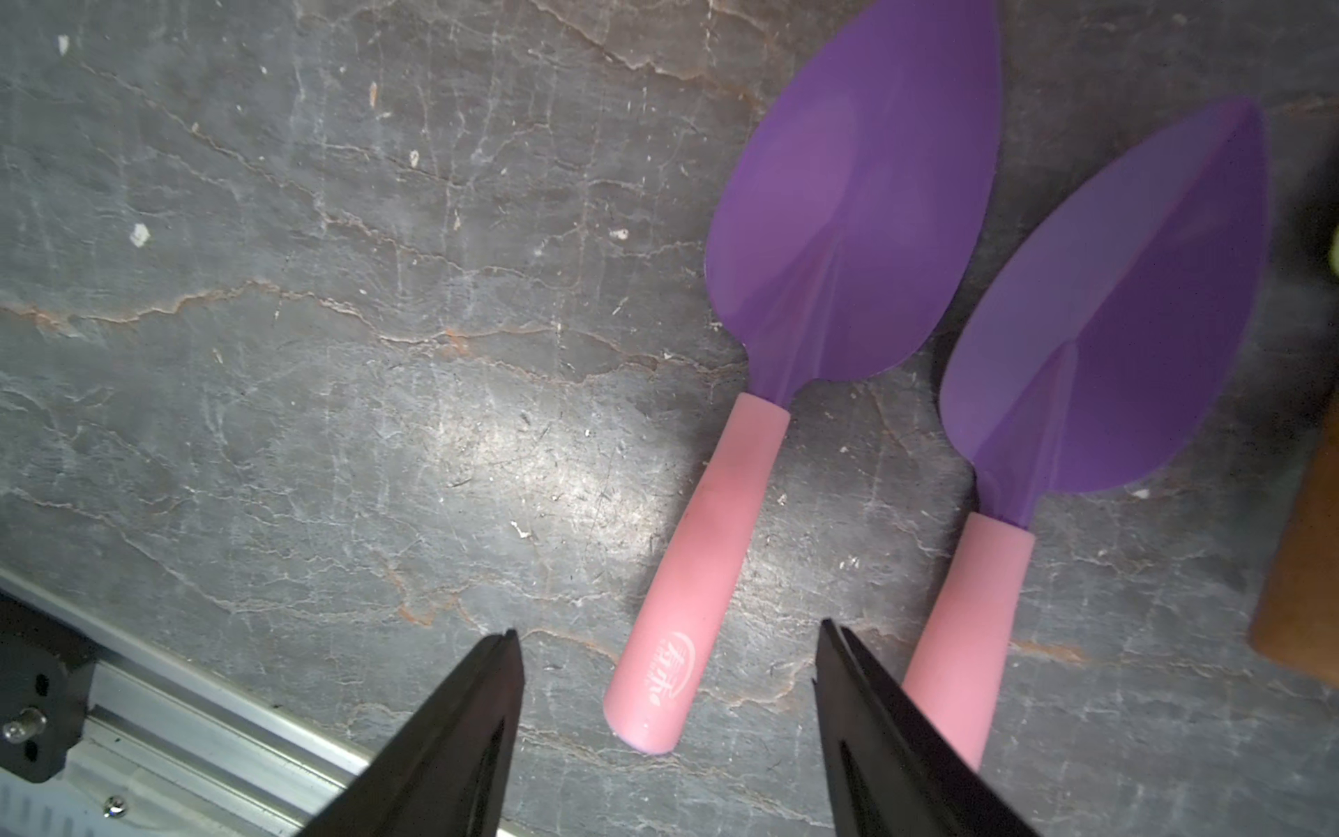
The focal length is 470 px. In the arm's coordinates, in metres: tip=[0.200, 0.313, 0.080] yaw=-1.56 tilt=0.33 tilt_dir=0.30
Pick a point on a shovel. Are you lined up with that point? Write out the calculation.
Shovel: at (696, 572)
Where the gripper would land: (677, 564)
Offset right in the image ≈ 0.006 m
Offset up in the image ≈ -0.002 m
Image right, in the arm's axes = (cos(yaw), sin(yaw)) = (cos(-1.56), sin(-1.56)) = (0.011, -1.000)
Image up, in the arm's axes = (-sin(yaw), cos(yaw)) = (1.000, 0.011)
Move = offset right × image right + offset up × image up = 0.006 × (0.011, -1.000) + (-0.002) × (1.000, 0.011) = (-0.002, -0.006) m
New position = tip + move = (0.200, 0.313) + (-0.002, -0.006) = (0.198, 0.307) m
Distance to move = √((-0.002)² + (-0.006)²) = 0.006 m
Lined up (within 0.02 m)? 0.006 < 0.02, so yes
